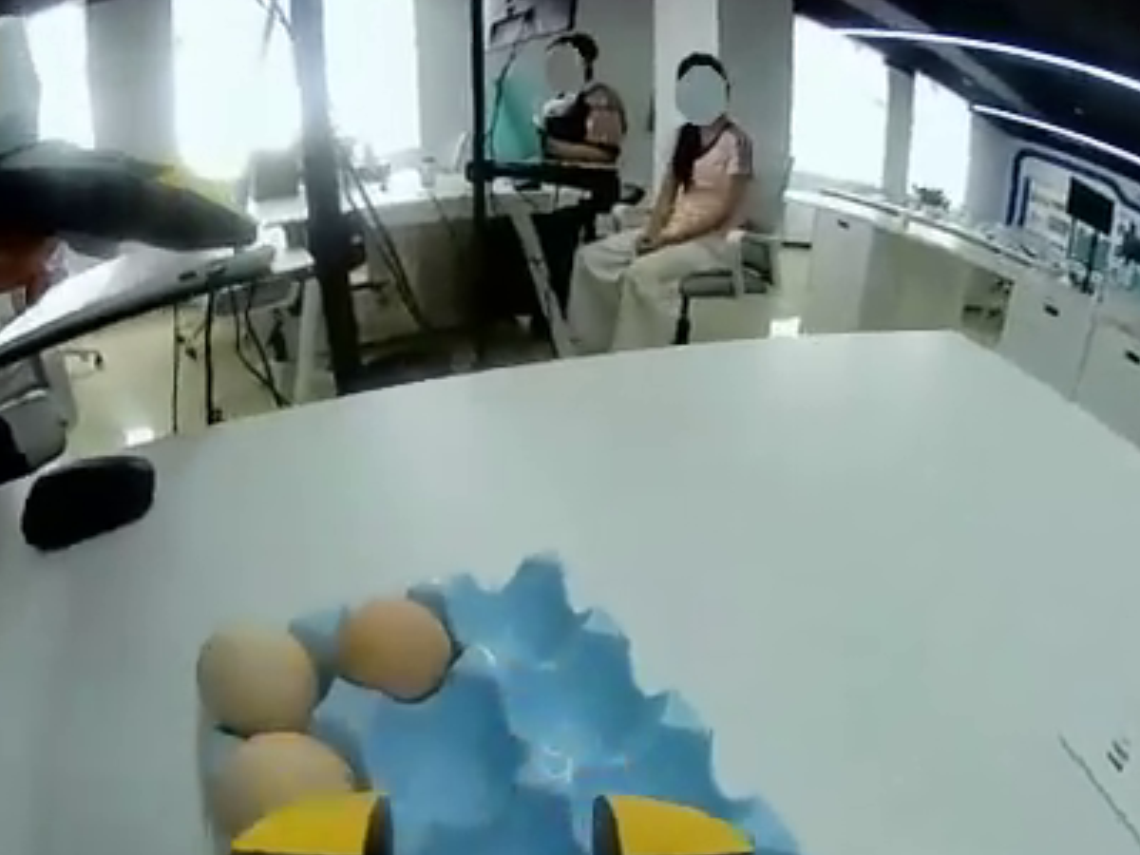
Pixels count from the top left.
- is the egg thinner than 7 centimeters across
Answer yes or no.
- Yes
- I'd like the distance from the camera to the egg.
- ~18.4 centimeters
